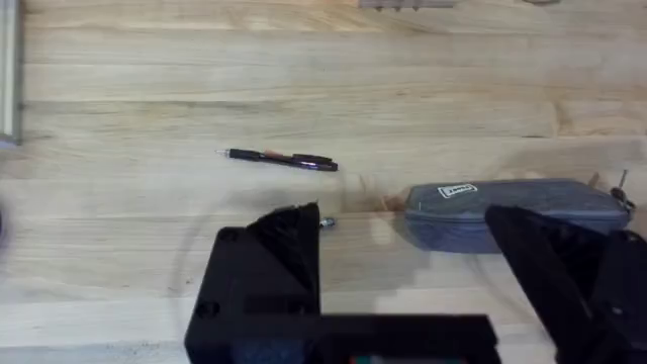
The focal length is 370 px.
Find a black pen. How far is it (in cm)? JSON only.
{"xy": [301, 161], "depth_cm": 43.3}
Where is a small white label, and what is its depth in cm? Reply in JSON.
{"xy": [448, 191], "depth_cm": 40.0}
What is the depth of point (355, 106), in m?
0.45
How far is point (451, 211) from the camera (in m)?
0.36
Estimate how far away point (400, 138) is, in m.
0.45
